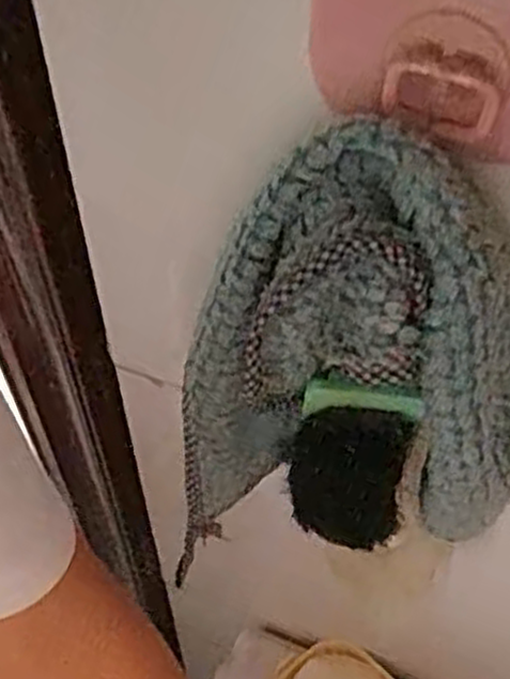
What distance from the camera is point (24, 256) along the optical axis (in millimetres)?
364

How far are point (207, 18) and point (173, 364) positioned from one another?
0.535 feet

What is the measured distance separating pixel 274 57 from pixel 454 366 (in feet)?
0.330

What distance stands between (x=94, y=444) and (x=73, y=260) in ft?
0.454

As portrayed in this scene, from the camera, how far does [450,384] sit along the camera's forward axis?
0.237 m

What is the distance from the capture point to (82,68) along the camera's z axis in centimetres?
28.8

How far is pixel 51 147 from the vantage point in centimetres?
31.5

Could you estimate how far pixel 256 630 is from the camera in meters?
0.571

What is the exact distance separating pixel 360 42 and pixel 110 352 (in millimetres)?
198

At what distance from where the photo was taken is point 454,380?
0.236 m

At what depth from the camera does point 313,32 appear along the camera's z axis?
0.247 m

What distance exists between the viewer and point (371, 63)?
0.244m

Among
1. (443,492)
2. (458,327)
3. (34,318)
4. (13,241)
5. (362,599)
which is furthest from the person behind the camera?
(362,599)

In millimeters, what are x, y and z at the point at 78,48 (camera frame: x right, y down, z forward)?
(-55, -87, 283)

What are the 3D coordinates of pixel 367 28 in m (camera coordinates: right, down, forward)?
(0.028, -0.076, 0.238)

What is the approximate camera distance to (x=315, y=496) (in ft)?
0.986

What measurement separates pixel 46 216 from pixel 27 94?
0.170ft

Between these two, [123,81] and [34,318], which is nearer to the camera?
[123,81]

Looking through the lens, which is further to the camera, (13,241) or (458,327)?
(13,241)

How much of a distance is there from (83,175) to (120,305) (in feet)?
0.211

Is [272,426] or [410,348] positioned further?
[272,426]

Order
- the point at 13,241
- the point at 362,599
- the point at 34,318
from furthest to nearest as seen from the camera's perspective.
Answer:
the point at 362,599
the point at 34,318
the point at 13,241

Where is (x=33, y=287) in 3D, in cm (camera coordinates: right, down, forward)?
(-9.8, -2.1, 38.0)
